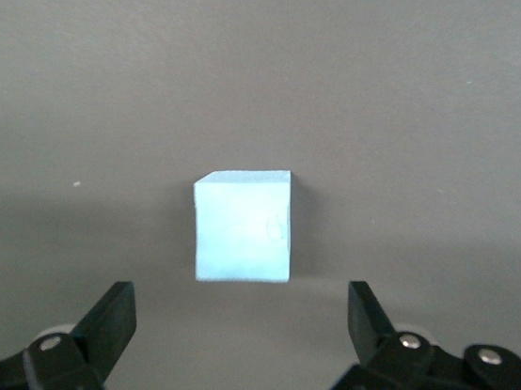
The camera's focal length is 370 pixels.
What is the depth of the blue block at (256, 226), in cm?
22.4
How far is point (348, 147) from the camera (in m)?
0.266
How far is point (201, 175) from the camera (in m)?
0.275
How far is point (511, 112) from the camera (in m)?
0.256
